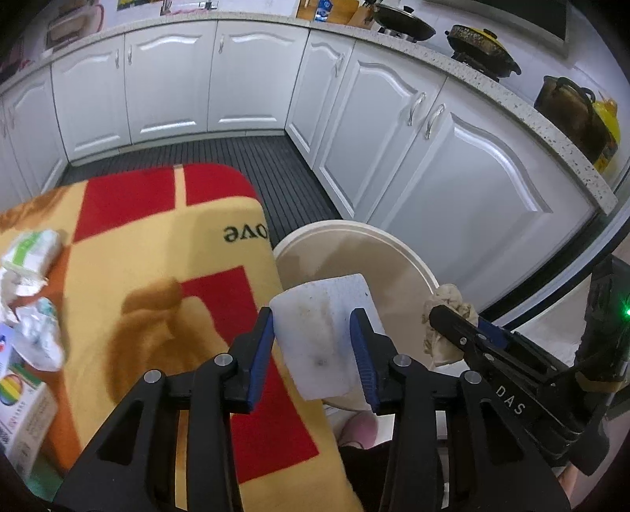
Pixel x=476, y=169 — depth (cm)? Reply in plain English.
The camera is separated from pixel x=476, y=169 by 41.5 cm.
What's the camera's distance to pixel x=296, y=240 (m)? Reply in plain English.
From where the picture was taken, pixel x=296, y=240 is about 0.322 m away.
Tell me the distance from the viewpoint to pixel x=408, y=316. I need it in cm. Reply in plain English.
From the lens, pixel x=408, y=316 is about 38.1 cm away.
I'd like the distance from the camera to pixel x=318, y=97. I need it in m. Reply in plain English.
Along the camera's viewing axis, pixel x=318, y=97 is 0.929 m out.
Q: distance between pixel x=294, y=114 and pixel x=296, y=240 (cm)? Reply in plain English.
Taking depth into account, pixel x=294, y=114 and pixel x=296, y=240 are 115.4 cm apart.
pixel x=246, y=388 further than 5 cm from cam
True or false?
true
